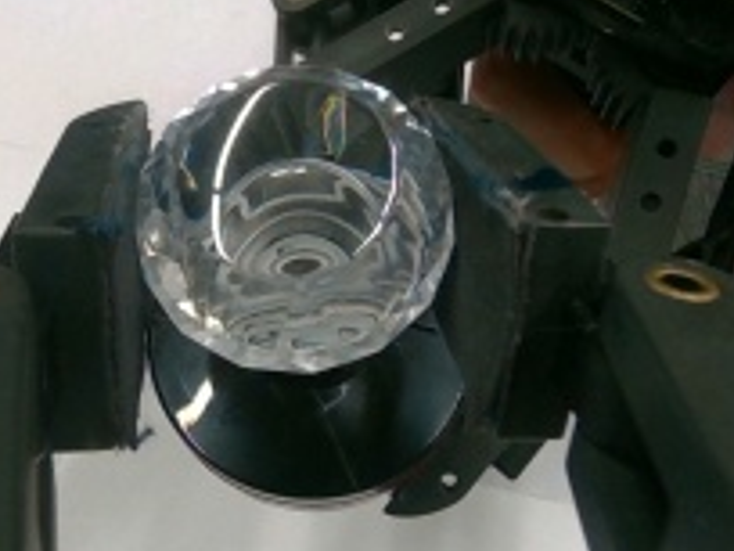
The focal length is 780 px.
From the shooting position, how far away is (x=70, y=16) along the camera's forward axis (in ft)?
1.073

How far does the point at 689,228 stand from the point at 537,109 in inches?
1.78

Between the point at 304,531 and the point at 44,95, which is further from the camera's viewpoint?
the point at 44,95

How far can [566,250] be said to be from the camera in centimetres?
8.3

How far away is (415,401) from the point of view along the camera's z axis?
0.363ft

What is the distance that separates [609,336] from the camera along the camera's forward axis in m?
0.082

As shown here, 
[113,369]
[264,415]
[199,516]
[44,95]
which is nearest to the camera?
[113,369]

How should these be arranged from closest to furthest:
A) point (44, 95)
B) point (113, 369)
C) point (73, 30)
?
point (113, 369) → point (44, 95) → point (73, 30)

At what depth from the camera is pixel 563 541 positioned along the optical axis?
22.7cm

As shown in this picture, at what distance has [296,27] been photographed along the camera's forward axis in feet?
0.515

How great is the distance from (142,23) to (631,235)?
260 millimetres

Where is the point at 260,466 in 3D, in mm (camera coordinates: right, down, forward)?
(-15, 26, 107)

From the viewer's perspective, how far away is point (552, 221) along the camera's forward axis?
82 mm

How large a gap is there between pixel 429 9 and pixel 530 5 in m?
0.020

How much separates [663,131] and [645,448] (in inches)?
3.44

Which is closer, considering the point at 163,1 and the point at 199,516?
the point at 199,516

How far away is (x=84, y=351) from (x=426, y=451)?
1.96 inches

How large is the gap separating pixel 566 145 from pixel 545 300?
0.102 m

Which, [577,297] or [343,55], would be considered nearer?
[577,297]

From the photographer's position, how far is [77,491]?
20.8cm

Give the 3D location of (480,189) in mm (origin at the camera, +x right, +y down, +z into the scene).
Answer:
(13, -10, 92)

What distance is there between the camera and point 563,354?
0.292ft

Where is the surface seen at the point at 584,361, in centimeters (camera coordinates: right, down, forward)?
(2.2, 0.9, 8.7)
